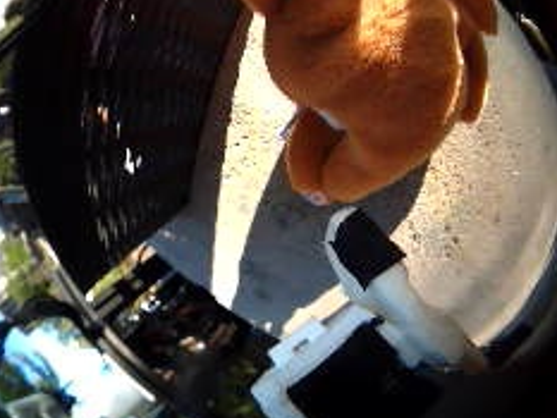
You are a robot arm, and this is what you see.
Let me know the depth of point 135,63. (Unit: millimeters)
54 millimeters
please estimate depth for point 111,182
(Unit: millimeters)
79 millimeters
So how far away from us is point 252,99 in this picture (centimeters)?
13 centimeters
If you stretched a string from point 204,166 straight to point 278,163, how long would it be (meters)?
0.08 meters
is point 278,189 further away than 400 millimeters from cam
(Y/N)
N
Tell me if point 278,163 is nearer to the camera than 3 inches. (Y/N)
N
